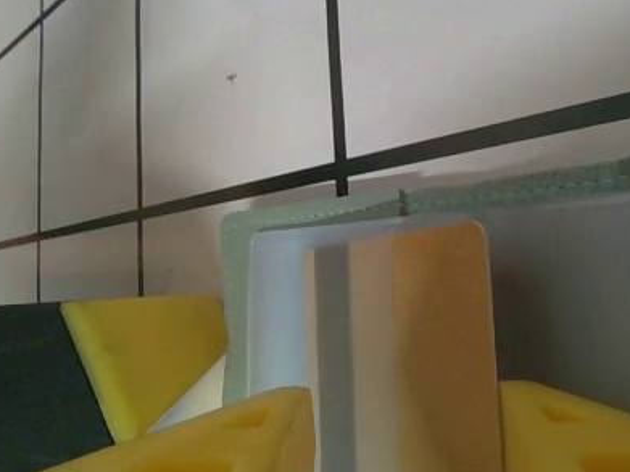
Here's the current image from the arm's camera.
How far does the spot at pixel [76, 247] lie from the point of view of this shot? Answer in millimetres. 259 mm, roughly.
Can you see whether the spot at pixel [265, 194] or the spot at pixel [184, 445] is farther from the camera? That would be the spot at pixel [265, 194].
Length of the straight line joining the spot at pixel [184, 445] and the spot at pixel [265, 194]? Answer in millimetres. They're about 92 mm apart.
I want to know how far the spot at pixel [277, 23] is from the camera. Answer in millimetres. Close to 158 mm.
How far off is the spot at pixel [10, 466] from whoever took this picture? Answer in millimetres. Looks like 141 mm.
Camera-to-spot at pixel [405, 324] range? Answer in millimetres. I'd say 100 mm.
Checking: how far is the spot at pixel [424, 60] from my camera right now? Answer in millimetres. Roughly 120 mm from the viewpoint.
